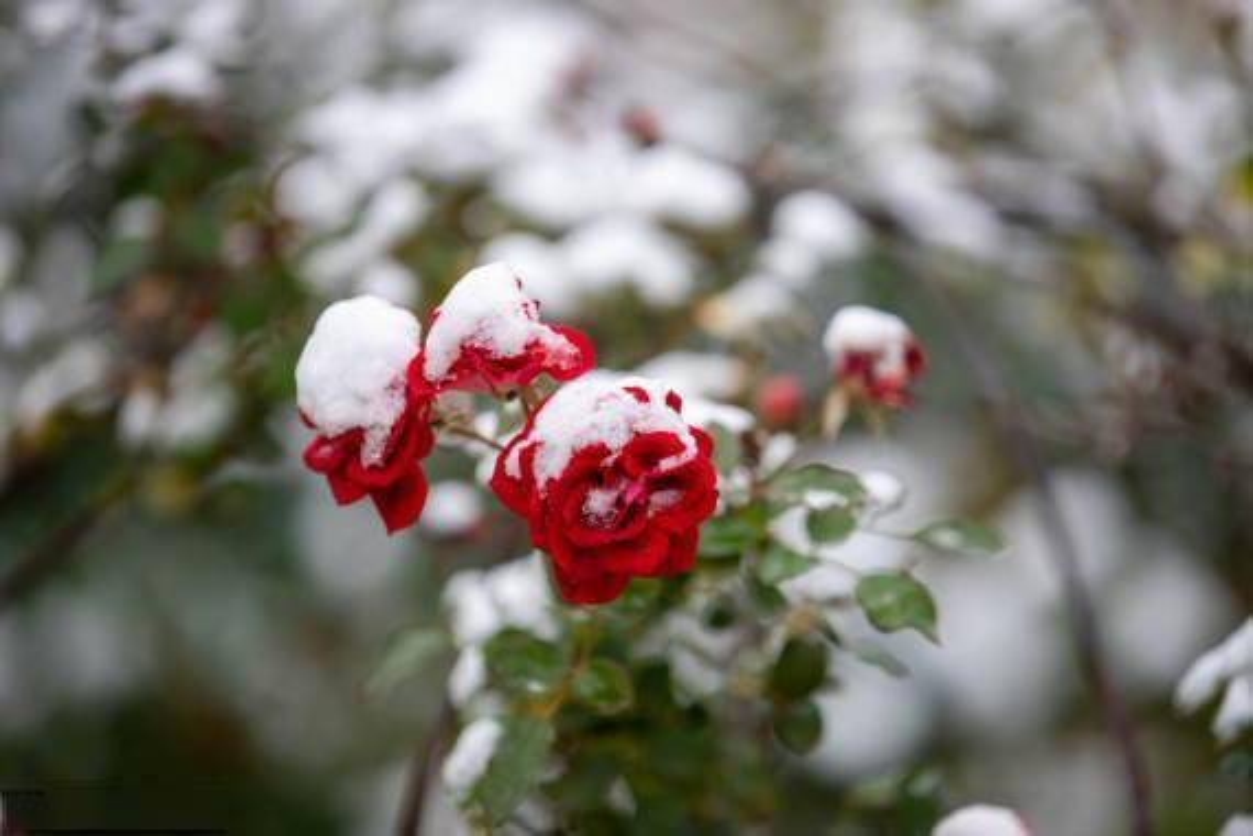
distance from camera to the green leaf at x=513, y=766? Around 0.497 meters.
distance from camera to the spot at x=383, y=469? Around 0.451 meters.
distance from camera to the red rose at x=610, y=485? Around 0.436 meters.
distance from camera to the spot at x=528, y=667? Around 0.523 meters.
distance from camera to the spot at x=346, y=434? Around 0.454 meters.
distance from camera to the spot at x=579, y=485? Around 0.434 meters.
